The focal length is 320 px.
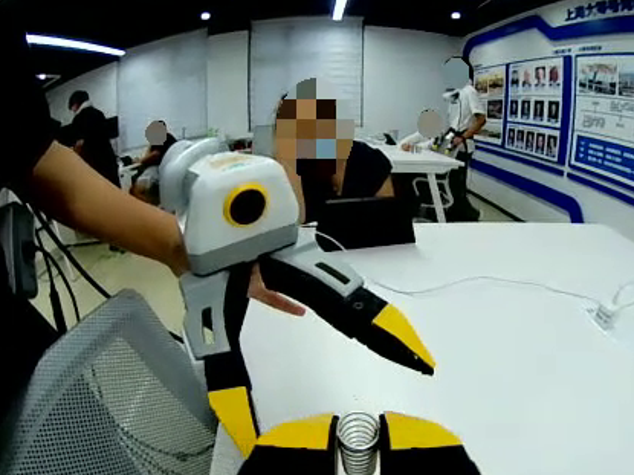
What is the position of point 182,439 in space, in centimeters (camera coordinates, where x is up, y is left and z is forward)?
(-21.1, 15.5, 27.8)

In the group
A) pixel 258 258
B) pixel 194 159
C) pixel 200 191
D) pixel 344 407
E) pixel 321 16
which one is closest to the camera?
pixel 200 191

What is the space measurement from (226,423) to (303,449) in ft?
0.28

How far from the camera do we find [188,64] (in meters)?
4.18

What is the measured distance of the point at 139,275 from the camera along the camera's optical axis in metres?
2.40

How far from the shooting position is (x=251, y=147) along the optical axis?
4.23 m

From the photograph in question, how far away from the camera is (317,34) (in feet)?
13.47

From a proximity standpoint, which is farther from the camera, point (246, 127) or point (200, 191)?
point (246, 127)

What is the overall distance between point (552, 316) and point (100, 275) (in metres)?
3.13

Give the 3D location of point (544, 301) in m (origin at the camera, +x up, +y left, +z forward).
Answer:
(-0.108, -0.399, 0.457)

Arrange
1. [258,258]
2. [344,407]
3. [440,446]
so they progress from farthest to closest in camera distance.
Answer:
[344,407] > [258,258] > [440,446]

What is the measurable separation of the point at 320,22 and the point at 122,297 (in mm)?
4987

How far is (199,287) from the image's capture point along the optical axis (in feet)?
0.62

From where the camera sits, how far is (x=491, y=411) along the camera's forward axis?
0.27 m

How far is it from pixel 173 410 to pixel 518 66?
3982 mm

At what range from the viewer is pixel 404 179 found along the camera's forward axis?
2.41 metres

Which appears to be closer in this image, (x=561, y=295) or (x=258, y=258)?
(x=258, y=258)

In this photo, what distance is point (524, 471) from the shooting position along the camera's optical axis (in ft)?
0.64

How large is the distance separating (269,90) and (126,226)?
4.67 m

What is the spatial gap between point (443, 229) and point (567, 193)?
2.41m

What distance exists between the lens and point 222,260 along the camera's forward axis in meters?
0.20

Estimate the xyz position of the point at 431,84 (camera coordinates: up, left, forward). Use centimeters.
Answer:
(238.1, -166.1, 431.7)

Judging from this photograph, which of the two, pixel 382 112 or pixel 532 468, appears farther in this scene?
pixel 382 112
